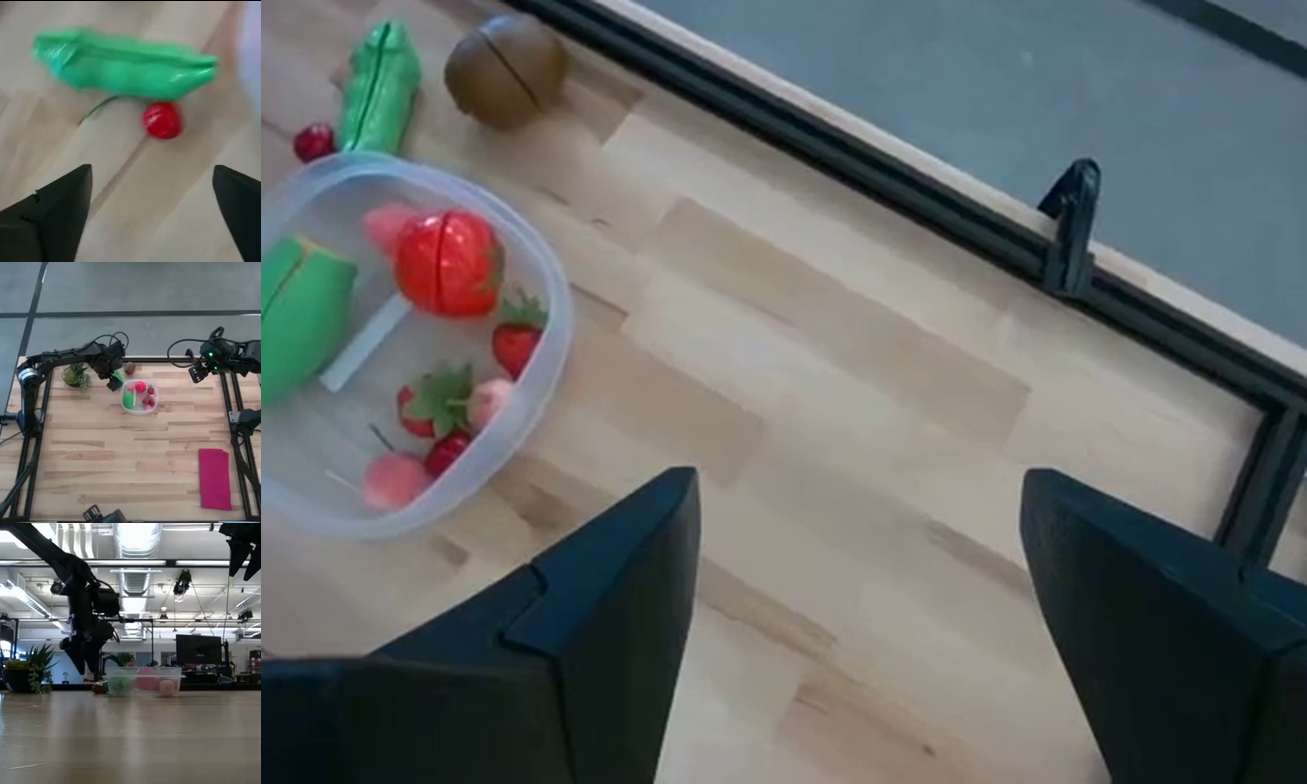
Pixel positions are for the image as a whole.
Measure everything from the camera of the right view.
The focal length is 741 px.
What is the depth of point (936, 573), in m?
0.37
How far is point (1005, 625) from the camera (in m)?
0.36
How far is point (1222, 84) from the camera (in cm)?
140.6
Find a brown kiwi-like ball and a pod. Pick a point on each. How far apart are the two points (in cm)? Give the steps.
Brown kiwi-like ball: at (504, 71), depth ≈ 38.5 cm
Pod: at (375, 87), depth ≈ 39.7 cm
Difference across the image ≈ 7.5 cm
Depth difference = 39.7 - 38.5 = 1.2 cm
Distance = √(difference across the image² + depth difference²) = √(7.5² + 1.2²) = 7.6 cm
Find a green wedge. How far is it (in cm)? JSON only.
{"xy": [276, 321], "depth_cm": 34.0}
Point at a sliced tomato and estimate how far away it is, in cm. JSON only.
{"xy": [450, 262], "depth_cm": 34.5}
